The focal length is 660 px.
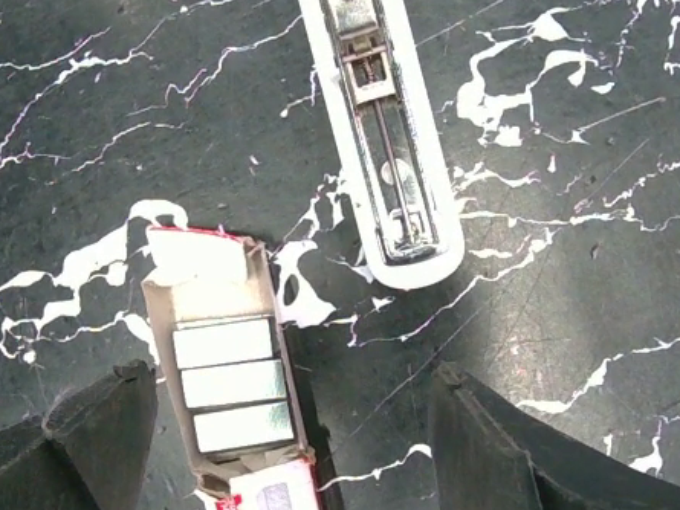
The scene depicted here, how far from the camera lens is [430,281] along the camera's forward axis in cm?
20.2

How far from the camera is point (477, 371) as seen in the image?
0.206 meters

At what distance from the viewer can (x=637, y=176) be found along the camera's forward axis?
20.1cm

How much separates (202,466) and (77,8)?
0.515 feet

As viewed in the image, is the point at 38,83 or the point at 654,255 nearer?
the point at 654,255

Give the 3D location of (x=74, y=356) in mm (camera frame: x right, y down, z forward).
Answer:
(-91, 35, 221)

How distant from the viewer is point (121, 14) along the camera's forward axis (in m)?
0.220

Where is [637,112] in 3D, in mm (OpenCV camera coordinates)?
(88, -42, 201)

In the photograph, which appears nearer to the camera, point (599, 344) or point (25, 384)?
point (599, 344)

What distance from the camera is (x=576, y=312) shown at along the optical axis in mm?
202

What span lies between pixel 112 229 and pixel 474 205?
11.8cm

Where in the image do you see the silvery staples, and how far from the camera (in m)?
[231,382], 0.210 m

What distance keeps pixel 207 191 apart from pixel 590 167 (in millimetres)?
119

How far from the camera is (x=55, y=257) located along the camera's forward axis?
22.2 centimetres

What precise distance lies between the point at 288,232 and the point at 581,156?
9.3 centimetres

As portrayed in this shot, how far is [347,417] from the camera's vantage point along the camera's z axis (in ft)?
0.691

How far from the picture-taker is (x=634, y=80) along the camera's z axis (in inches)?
7.93
